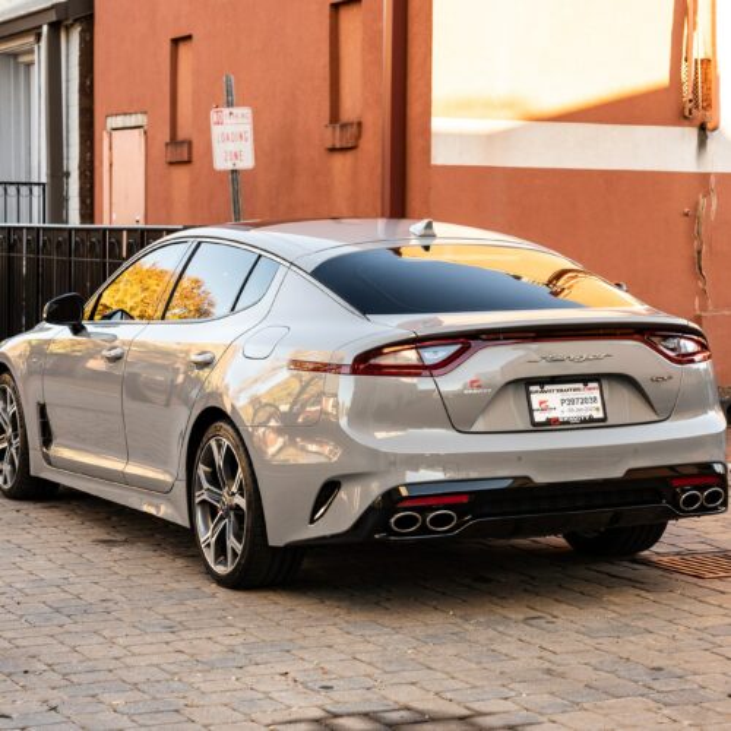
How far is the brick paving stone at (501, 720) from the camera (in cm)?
729.0
